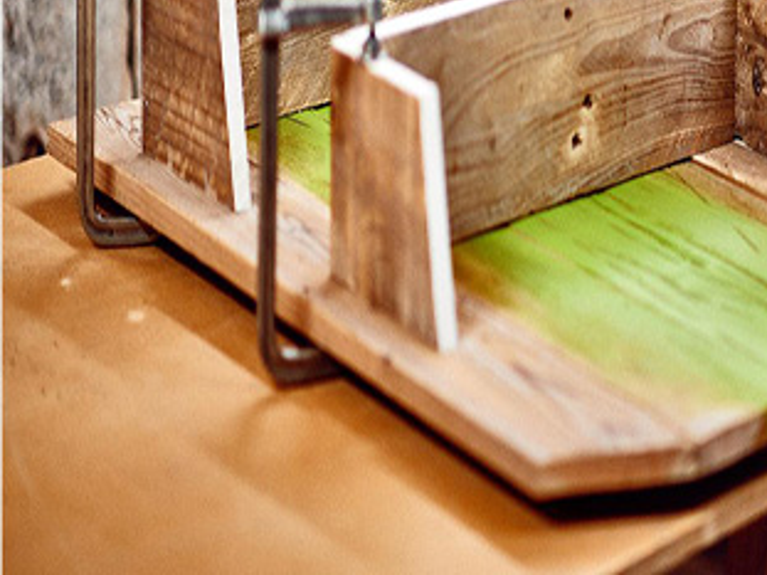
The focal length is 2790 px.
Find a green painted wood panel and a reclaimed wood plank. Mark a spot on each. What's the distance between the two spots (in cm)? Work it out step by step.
Green painted wood panel: pixel (642, 287), depth ≈ 188.2 cm
Reclaimed wood plank: pixel (440, 388), depth ≈ 175.4 cm
Offset across the image ≈ 14.1 cm
Depth offset = 188.2 - 175.4 = 12.8 cm
Straight-line distance = sqrt(offset across the image^2 + depth offset^2) = sqrt(14.1^2 + 12.8^2) = 19.0 cm
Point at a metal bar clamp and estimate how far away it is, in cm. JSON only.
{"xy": [307, 18], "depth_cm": 175.7}
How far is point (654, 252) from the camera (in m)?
1.93
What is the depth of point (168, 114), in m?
2.03
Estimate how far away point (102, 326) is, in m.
1.93
